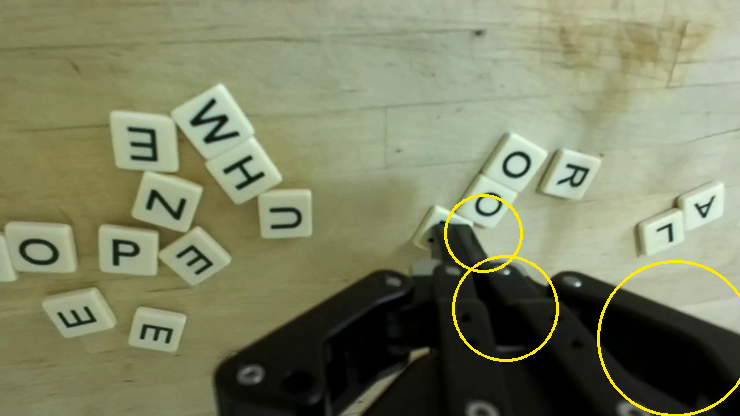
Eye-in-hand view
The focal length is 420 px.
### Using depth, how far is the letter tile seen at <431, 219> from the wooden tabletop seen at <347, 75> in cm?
Around 6.6 cm, point to point.

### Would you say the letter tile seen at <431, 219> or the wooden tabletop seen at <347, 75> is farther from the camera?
Farther: the letter tile

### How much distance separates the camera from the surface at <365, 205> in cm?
Roughly 16.3 cm from the viewpoint.

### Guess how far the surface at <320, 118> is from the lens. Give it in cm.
Close to 14.5 cm.

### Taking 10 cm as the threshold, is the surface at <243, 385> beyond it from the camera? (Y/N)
N

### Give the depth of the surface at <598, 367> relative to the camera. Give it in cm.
Around 7.9 cm.

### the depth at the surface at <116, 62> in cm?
Approximately 12.6 cm.

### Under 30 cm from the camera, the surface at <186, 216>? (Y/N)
Y

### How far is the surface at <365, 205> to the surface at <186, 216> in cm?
roughly 6.4 cm

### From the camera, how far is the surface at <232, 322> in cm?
About 17.9 cm from the camera.

